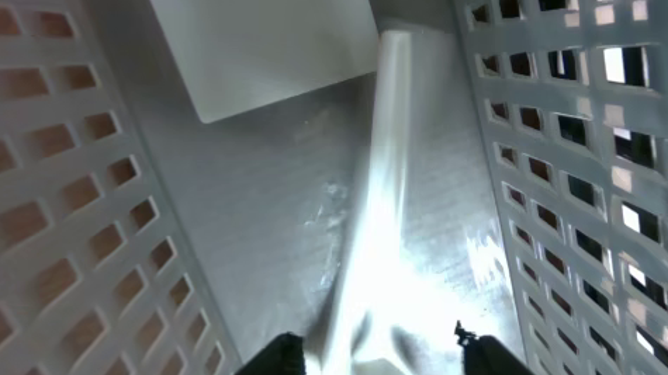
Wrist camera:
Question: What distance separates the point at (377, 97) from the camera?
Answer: The depth is 14.5 centimetres.

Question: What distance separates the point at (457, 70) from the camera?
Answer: The depth is 14.1 centimetres.

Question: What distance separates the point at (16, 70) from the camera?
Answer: The depth is 10.9 centimetres.

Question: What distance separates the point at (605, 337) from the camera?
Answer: The depth is 10.0 centimetres.

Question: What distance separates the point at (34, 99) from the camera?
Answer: The depth is 11.1 centimetres.

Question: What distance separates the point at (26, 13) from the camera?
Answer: The depth is 11.8 centimetres.

